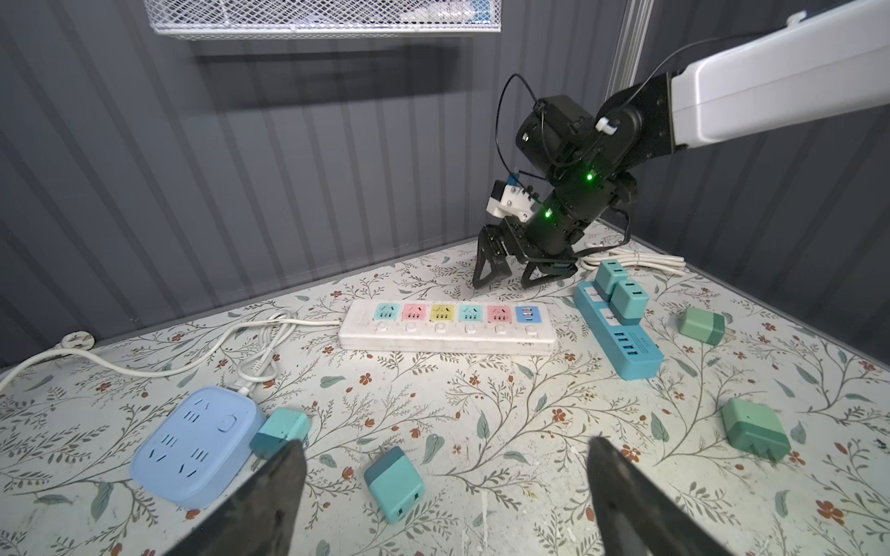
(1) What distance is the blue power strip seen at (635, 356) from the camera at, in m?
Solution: 0.391 meters
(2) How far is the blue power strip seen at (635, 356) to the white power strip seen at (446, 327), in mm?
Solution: 242 millimeters
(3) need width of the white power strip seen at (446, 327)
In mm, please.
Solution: 78 millimeters
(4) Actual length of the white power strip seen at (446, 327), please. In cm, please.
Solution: 29.8 centimeters
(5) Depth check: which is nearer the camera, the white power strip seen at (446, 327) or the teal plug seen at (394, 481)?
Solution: The teal plug
